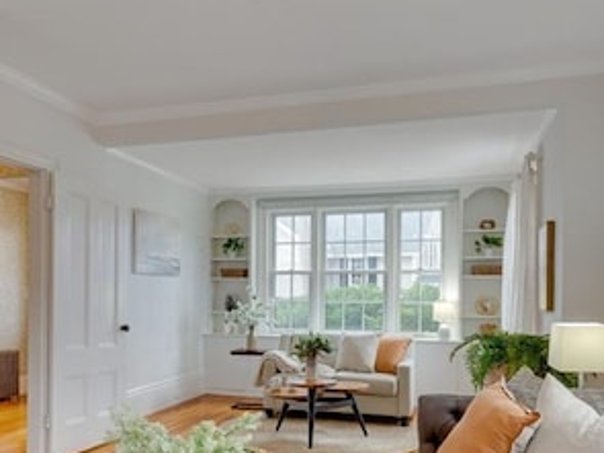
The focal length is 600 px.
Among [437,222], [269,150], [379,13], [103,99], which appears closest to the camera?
[379,13]

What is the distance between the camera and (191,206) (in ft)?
23.0

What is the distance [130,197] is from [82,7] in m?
2.63

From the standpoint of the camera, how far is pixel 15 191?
23.5 feet

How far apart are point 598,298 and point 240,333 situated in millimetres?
4427

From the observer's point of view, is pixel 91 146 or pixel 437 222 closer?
pixel 91 146

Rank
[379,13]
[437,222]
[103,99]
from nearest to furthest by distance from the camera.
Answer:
[379,13] < [103,99] < [437,222]

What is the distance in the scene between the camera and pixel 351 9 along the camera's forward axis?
3095 millimetres

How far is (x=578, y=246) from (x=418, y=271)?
342cm

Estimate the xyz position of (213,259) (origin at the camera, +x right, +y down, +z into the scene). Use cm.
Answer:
(-112, 43, 754)

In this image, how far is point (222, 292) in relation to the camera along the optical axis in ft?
24.6

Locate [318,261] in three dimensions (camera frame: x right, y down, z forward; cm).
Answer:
(19, 44, 731)

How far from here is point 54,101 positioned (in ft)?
14.0

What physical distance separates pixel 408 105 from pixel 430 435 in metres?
2.22

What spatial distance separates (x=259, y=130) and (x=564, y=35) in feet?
6.63

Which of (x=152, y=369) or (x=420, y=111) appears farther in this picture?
(x=152, y=369)

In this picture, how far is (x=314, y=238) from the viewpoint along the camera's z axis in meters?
7.37

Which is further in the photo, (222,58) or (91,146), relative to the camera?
(91,146)

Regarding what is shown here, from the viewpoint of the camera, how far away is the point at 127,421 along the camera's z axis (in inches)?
71.5

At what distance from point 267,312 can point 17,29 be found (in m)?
4.67

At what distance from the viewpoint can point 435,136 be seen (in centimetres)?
503

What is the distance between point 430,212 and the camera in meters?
7.09

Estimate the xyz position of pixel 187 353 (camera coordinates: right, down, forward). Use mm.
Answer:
(-1325, 1468, 6776)
